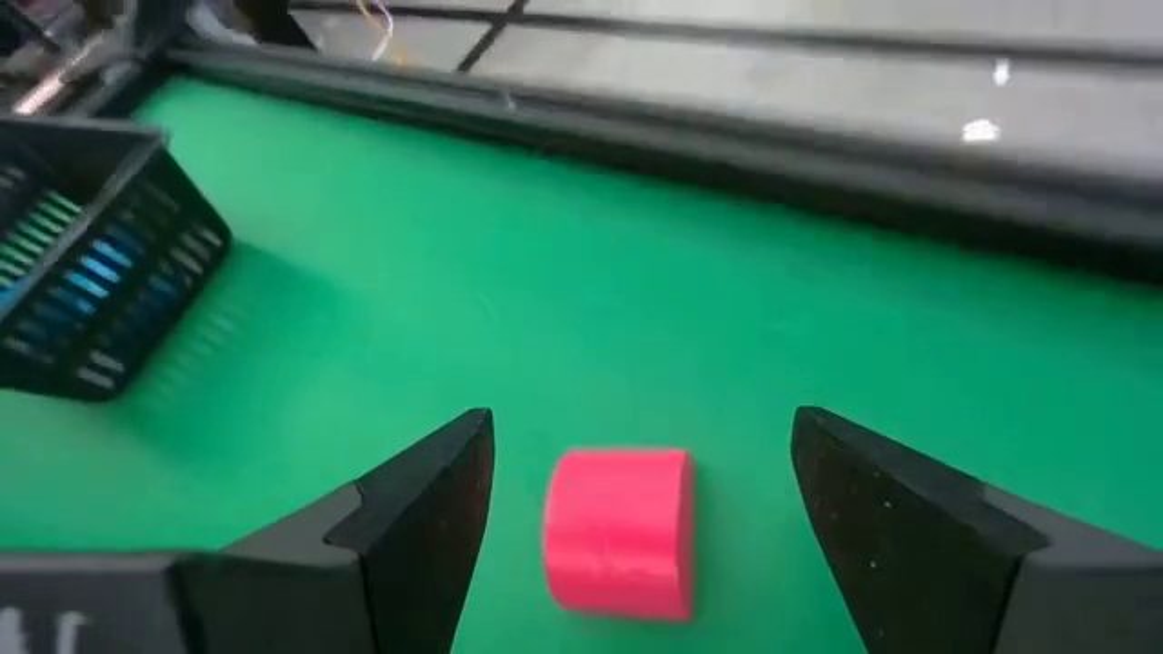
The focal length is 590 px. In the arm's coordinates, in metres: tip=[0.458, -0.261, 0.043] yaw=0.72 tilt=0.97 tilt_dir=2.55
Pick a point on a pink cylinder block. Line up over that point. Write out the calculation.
Pink cylinder block: at (618, 529)
Where the gripper would land: (674, 475)
Offset right in the image ≈ -0.013 m
Offset up in the image ≈ -0.011 m
Image right, in the arm's axes = (cos(yaw), sin(yaw)) = (cos(0.72), sin(0.72)) = (0.752, 0.659)
Image up, in the arm's axes = (-sin(yaw), cos(yaw)) = (-0.659, 0.752)
Move = offset right * image right + offset up * image up = -0.013 * (0.752, 0.659) + (-0.011) * (-0.659, 0.752) = (-0.003, -0.017) m
Goal = tip + move = (0.458, -0.261) + (-0.003, -0.017) = (0.455, -0.278) m
Distance to move = sqrt((-0.003)^2 + (-0.017)^2) = 0.017 m
Already lined up (within 0.02 m)? 0.017 < 0.02, so yes
